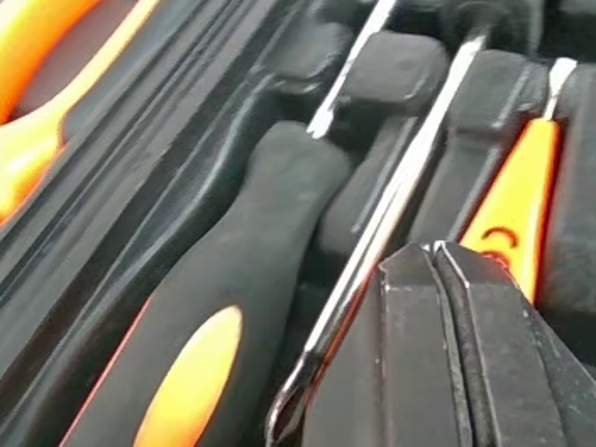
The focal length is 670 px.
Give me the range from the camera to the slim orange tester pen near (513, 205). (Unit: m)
Roughly 0.110 metres
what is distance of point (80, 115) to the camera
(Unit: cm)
Roughly 13.5 centimetres
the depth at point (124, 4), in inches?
Roughly 6.6 inches
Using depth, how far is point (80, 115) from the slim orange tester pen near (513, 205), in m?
Roughly 0.084 metres
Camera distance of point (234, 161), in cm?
Roughly 12.7 centimetres
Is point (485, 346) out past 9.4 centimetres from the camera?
No
